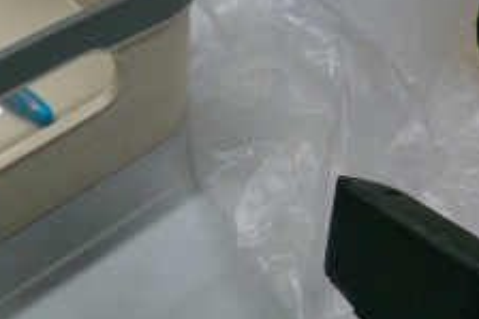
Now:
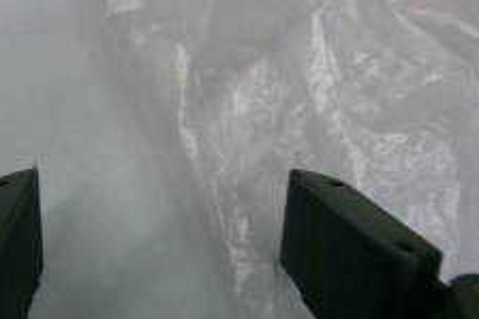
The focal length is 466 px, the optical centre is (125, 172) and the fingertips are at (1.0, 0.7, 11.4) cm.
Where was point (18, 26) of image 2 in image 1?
[170, 251]
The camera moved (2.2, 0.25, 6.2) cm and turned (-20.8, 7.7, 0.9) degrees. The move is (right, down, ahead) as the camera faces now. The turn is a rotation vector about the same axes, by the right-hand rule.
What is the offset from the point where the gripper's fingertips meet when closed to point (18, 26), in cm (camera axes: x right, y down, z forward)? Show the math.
In image 1: (170, 251)
Lens distortion: small
Corrected for the turn = (170, 251) rotated by (20.8, -7.7, -0.9) degrees = (106, 79)
Parallax in x = 106 - 18 = 88 px
Pixels from centre = 106 - 125 = -19 px
Depth = (focal length * move right - pixels from centre * move ahead) / parallax = (466 * 2.2 - (-19) * 6.2) / 88 = (1025.2 - (-117.8)) / 88 = 1143 / 88 = 13.0 cm
Right of the camera = (x - centre x) * depth / focal length = (18 - 125) * 13.0 / 466 = -3.0 cm
Down from the camera = (y - centre y) * depth / focal length = (26 - 172) * 13.0 / 466 = -4.1 cm
From the fingertips = (right, down, depth) - fingertips = (-3.0, -4.1, 13.0) - (1.0, 0.7, 11.4) = (-4.0, -4.8, 1.6) cm
Between the fingers? no
